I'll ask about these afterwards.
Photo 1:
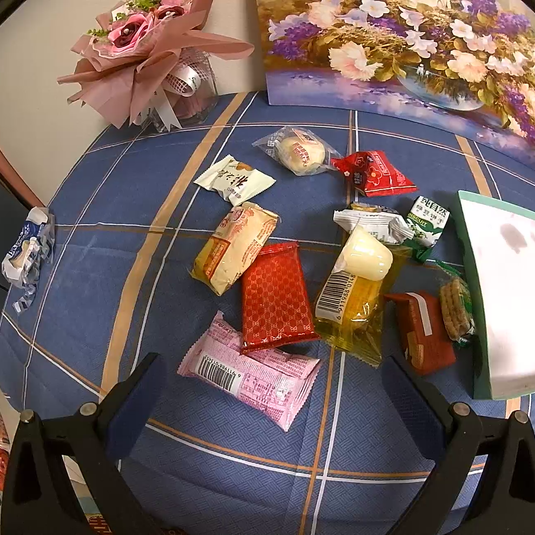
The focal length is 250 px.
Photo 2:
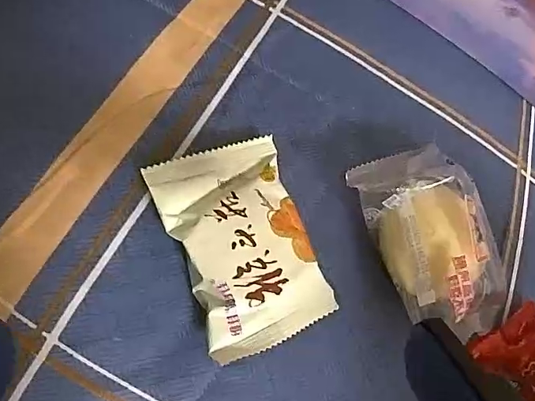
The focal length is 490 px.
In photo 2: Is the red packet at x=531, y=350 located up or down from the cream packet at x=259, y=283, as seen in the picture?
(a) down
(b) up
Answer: a
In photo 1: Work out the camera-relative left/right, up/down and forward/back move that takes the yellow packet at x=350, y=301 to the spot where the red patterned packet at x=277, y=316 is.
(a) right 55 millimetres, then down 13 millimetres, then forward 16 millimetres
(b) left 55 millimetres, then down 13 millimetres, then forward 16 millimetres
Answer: b
